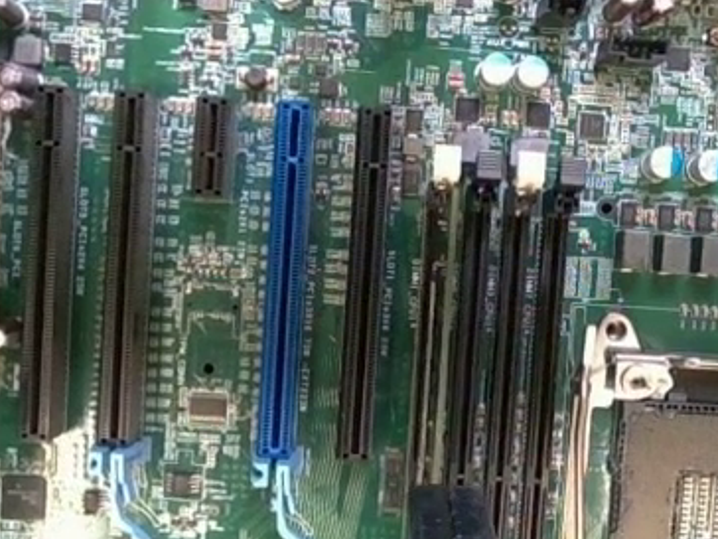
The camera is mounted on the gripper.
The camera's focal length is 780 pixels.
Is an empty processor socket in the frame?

yes

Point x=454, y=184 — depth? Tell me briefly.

Somewhere near 19.6 centimeters.

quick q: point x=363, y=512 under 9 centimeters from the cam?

no

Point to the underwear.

I'd need a view that shows the underwear, and this one doesn't.

